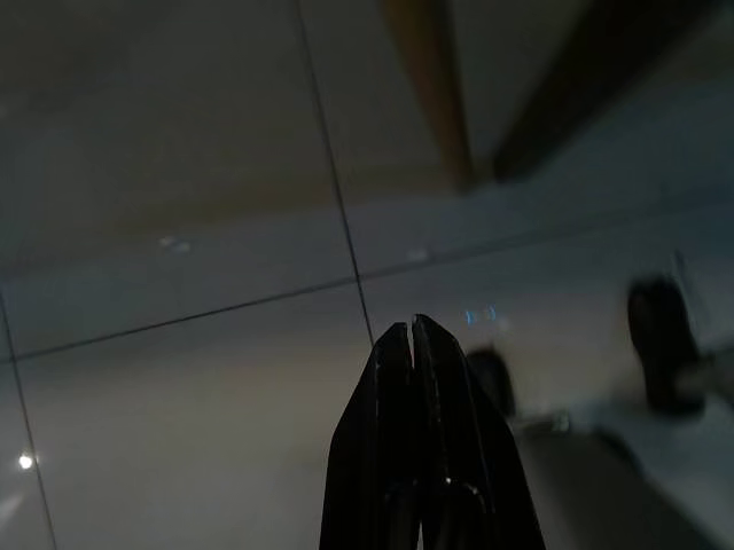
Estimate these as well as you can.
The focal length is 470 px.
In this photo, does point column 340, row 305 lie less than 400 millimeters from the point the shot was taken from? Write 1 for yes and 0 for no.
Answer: 0
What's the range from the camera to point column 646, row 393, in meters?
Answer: 0.609 meters
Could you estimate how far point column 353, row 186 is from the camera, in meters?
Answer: 0.673 meters
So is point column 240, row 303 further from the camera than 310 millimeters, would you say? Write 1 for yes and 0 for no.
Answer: 1
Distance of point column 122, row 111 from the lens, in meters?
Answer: 0.859 meters
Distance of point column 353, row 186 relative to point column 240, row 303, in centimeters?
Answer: 25.2 centimeters
